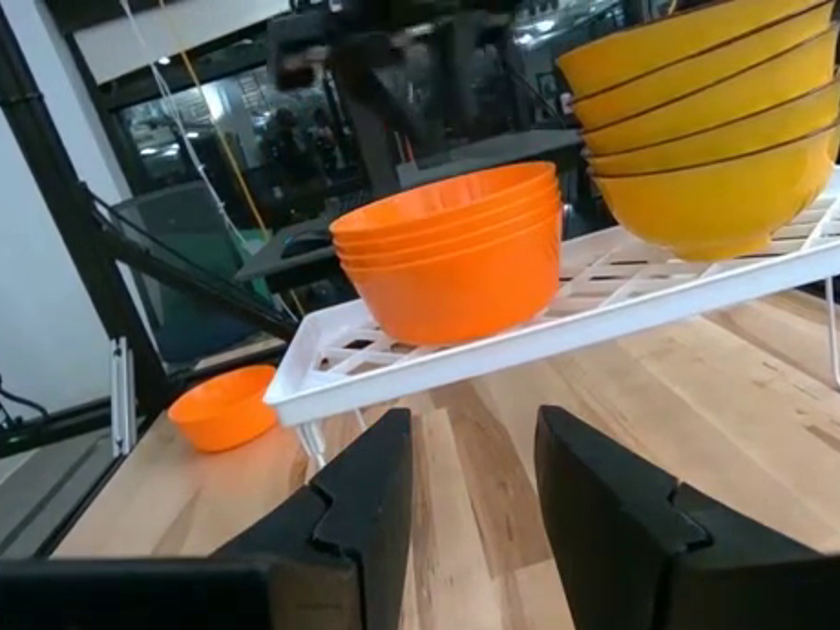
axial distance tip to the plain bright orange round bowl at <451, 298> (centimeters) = 16.4
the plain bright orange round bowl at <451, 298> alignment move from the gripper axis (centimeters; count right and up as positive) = [0.5, -2.6]
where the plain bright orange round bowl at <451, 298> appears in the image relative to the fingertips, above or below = above
